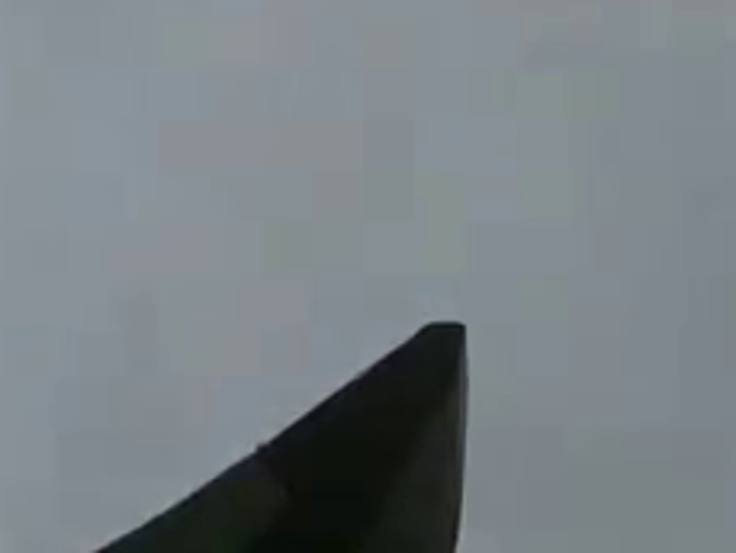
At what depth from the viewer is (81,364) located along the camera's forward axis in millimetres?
189

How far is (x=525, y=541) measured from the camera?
0.172 meters

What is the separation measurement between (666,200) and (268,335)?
72 millimetres

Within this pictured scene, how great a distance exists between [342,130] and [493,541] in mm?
75

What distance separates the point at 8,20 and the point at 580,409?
126 millimetres

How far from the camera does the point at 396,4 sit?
0.187 m

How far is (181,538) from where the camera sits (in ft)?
0.219

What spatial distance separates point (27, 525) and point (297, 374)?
0.051 metres

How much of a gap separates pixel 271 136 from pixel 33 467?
69 millimetres

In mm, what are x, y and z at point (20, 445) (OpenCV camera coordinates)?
(-58, 28, 189)

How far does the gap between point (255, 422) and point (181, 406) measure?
0.52 inches

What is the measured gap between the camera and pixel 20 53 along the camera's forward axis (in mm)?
199

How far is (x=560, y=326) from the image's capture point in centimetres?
17.5

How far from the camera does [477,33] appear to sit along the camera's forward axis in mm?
184

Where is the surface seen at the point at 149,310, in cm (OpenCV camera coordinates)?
(-3.7, 0.5, 18.8)

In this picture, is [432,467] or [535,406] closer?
[432,467]

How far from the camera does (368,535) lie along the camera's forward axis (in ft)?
0.217

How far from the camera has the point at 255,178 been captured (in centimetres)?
18.8

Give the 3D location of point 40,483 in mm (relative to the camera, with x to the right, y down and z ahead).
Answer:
(-54, 34, 188)

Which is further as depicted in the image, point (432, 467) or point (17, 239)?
point (17, 239)
